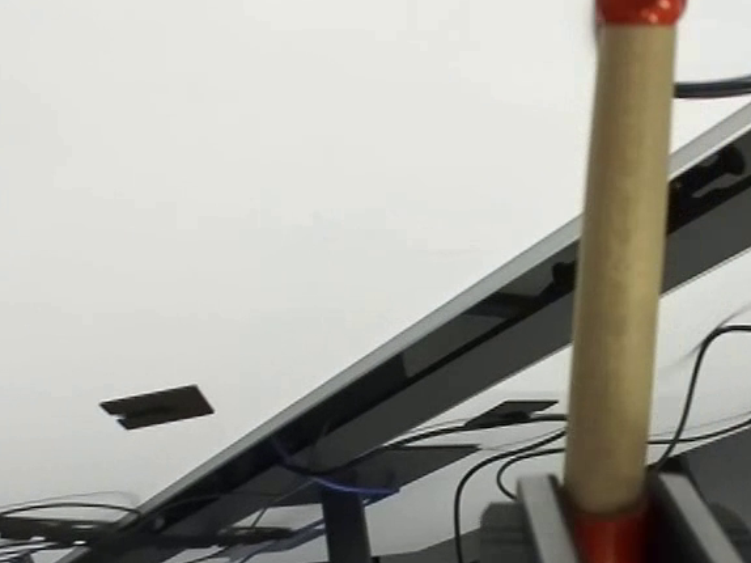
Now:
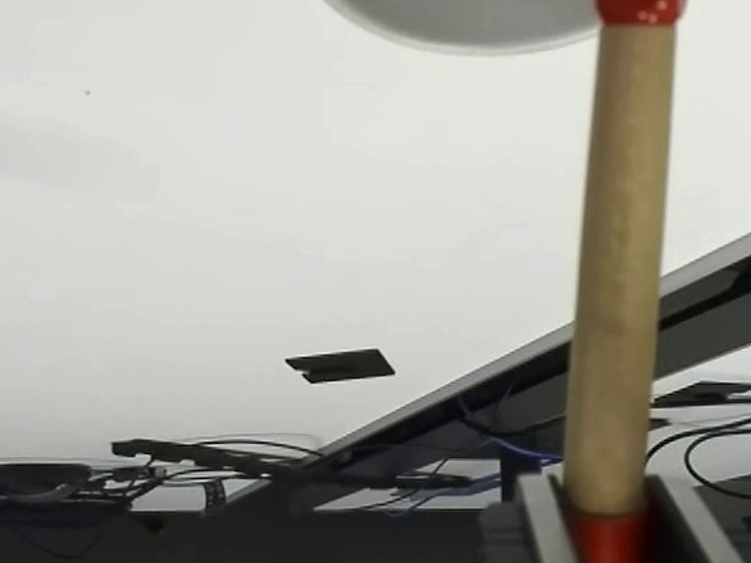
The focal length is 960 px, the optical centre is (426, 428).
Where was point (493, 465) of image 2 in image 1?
[315, 511]
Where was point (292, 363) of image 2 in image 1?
[107, 407]
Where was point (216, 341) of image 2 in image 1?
[28, 384]
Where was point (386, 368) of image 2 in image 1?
[205, 406]
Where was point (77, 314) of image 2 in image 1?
out of view
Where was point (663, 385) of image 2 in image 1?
[474, 407]
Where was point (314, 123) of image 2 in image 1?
[138, 130]
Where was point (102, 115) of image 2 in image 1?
out of view
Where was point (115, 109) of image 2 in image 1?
out of view
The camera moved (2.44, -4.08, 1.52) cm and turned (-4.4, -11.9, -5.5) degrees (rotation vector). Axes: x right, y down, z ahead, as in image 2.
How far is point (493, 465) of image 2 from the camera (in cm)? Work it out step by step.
Same point in image 1: (315, 511)
Lens distortion: small
With the camera's turn undone = (315, 511) rotated by (4.4, 11.9, 5.5) degrees = (511, 435)
Shift in y = 435 − 465 = -30 px
Pixels from centre = 435 − 428 = 7 px
Depth = (focal length × move down − pixels from centre × move ahead) ÷ shift = (960 × (-4.08) − 7 × 1.52) ÷ (-30) = (-3916.8 − 10.64) ÷ (-30) = -3927.44 ÷ (-30) = 130.9 cm
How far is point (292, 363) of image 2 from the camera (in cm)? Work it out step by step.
Same point in image 1: (107, 407)
Lens distortion: small
With the camera's turn undone = (107, 407) rotated by (4.4, 11.9, 5.5) degrees = (322, 315)
Shift in y = 315 − 363 = -48 px
Pixels from centre = 315 − 428 = -113 px
Depth = (focal length × move down − pixels from centre × move ahead) ÷ shift = (960 × (-4.08) − (-113) × 1.52) ÷ (-48) = (-3916.8 − (-171.76)) ÷ (-48) = -3745.04 ÷ (-48) = 78.0 cm
